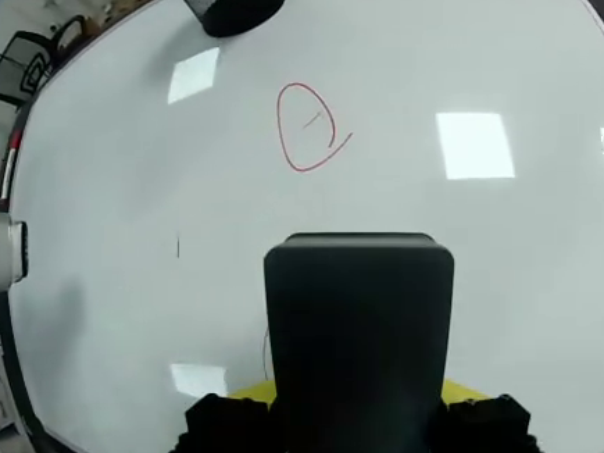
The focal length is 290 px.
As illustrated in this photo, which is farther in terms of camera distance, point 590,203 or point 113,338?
point 113,338

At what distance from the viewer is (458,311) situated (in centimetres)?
15.1

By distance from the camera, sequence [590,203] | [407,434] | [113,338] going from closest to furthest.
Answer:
1. [407,434]
2. [590,203]
3. [113,338]

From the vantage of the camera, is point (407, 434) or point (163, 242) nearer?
point (407, 434)

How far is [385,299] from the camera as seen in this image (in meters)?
0.07

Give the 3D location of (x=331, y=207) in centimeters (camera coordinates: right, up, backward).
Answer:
(1.8, 1.1, -17.7)

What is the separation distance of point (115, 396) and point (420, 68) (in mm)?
379

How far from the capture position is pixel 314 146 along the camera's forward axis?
185 millimetres

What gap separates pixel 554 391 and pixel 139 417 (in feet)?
1.14

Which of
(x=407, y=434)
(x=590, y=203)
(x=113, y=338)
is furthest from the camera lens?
(x=113, y=338)

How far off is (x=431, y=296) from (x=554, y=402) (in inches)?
7.42

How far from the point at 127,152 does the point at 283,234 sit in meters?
0.18

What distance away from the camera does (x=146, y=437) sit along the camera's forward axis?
0.636ft

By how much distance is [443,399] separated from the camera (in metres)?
0.07

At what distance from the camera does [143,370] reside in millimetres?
199

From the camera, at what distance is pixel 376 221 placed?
17.0cm

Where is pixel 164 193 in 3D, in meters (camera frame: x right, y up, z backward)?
(-0.107, 0.028, -0.210)

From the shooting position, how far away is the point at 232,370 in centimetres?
18.0

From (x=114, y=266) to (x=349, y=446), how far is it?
0.766 ft

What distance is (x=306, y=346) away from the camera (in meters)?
0.07

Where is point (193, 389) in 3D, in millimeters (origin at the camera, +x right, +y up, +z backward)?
(-87, -117, -186)

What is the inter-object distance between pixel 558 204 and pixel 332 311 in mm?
184

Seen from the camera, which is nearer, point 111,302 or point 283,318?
point 283,318
